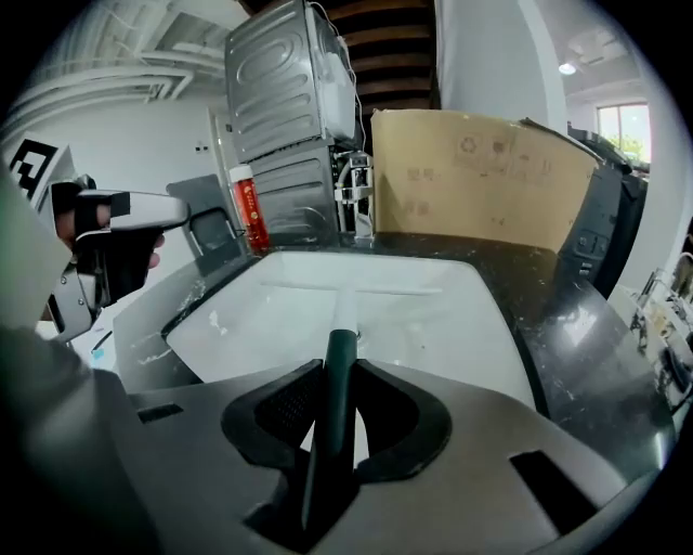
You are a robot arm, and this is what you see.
(1) depth check: point <364, 182> vs point <313, 173>, which is farther
Use a full sentence.
Solution: Measured from the camera, the farther of point <364, 182> and point <313, 173> is point <313, 173>.
(2) Please tell me the depth of point <226, 203> as seen from the camera. Use a full sentence.
Solution: Looking through the camera, point <226, 203> is about 1590 millimetres away.
(3) At what distance from the camera does point <452, 147> appear? Use a full sentence.
Solution: The image puts point <452, 147> at a depth of 226 millimetres.
(4) quick q: point <302, 151> under 800 millimetres from the cam? Return a boolean.
Solution: true
